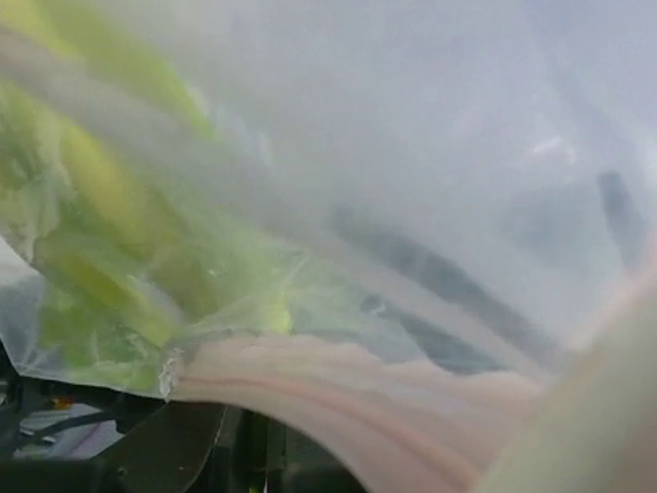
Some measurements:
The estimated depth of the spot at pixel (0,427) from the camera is 413 mm.
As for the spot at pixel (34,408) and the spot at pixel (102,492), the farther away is the spot at pixel (34,408).
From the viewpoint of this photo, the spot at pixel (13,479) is 31 mm away.
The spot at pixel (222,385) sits 106 mm from the camera.
